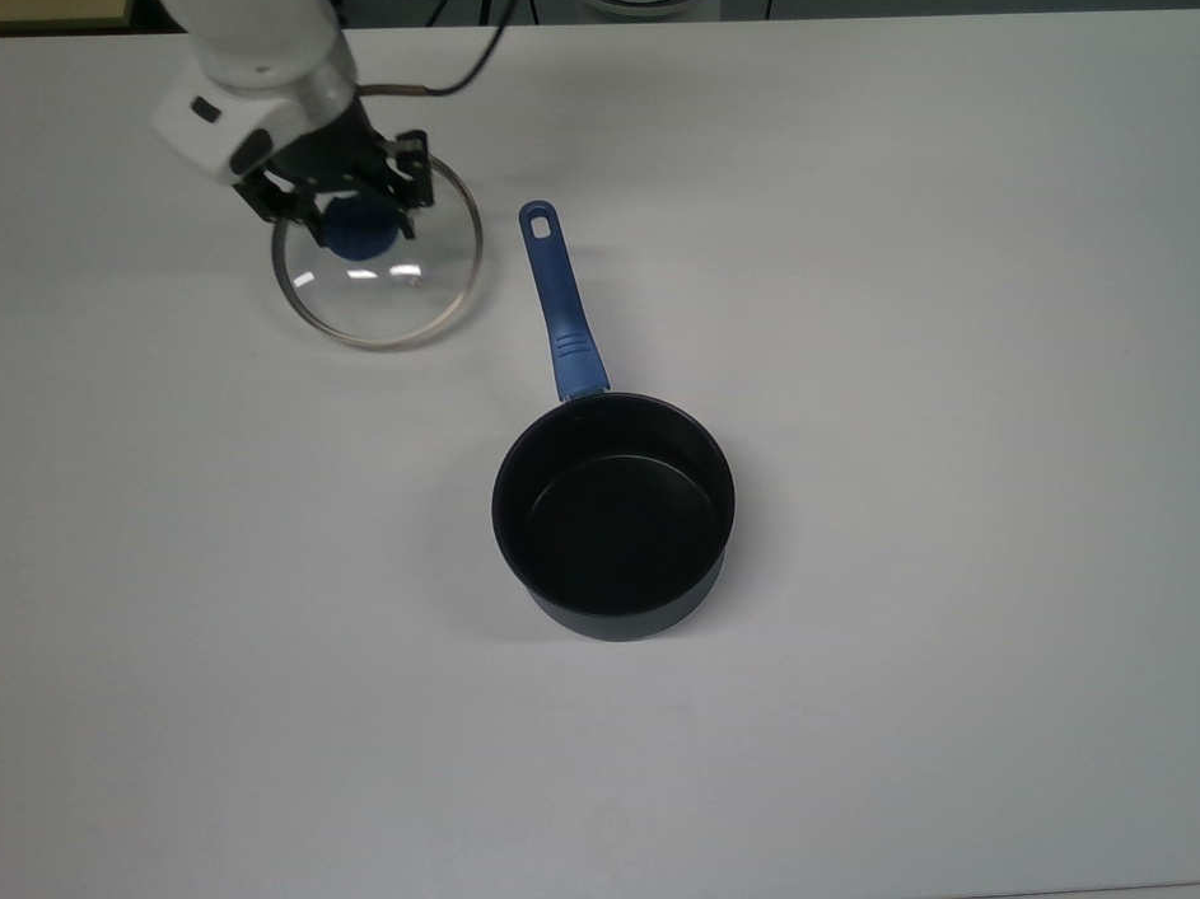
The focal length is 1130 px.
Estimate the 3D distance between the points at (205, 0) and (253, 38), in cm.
3.5
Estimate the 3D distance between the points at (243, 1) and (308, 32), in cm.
5.4
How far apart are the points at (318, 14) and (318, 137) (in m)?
0.090
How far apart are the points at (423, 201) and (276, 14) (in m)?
0.228
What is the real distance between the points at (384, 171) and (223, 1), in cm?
23.6
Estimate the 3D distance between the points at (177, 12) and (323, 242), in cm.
27.4
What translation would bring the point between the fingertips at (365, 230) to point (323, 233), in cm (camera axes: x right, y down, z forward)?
-3.0, 0.4, -1.1
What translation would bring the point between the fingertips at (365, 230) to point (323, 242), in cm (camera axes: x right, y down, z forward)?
-2.8, 1.2, -1.4
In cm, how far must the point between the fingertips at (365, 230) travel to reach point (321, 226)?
3.4
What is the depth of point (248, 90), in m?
0.682
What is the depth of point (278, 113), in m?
0.694
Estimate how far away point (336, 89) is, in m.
0.714
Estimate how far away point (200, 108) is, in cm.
69.3
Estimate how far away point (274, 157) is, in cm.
76.2
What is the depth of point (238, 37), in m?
0.641
